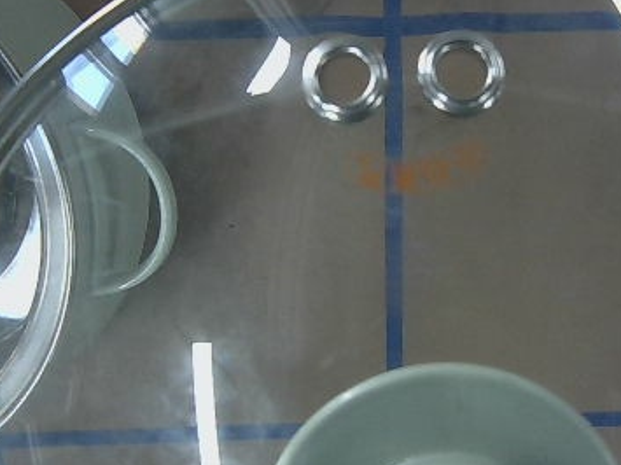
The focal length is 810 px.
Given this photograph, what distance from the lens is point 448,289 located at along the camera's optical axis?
1.524 feet

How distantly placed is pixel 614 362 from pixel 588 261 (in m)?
0.068

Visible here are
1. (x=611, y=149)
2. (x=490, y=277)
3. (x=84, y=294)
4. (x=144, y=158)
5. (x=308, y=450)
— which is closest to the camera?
(x=308, y=450)

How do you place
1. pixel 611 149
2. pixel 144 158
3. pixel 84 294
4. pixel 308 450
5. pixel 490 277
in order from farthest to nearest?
pixel 490 277, pixel 611 149, pixel 84 294, pixel 144 158, pixel 308 450

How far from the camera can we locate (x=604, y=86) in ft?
1.328

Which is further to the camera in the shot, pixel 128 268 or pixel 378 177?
pixel 378 177

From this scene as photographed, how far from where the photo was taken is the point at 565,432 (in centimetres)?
14.9

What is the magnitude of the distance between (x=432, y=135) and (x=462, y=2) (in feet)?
0.245

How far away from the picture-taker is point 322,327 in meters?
0.453

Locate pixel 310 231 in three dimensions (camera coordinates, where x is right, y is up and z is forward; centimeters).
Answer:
(0.0, 0.0, 44.0)

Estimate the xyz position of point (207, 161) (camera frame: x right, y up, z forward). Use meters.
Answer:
(-0.047, 0.032, 0.376)

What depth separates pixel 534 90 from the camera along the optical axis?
0.413m

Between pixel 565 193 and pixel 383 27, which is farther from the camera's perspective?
pixel 565 193

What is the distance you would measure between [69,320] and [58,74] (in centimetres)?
20.9

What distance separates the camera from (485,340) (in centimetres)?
47.1

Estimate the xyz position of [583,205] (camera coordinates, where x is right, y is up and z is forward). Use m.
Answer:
(0.155, 0.015, 0.447)

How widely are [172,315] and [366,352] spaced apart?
0.361 feet

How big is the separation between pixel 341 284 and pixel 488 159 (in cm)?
10.7

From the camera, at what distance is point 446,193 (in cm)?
44.6

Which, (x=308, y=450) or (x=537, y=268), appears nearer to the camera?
(x=308, y=450)

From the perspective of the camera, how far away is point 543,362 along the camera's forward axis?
0.475 metres

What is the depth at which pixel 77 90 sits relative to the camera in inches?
8.57

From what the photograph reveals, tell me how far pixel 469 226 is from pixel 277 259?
110 mm
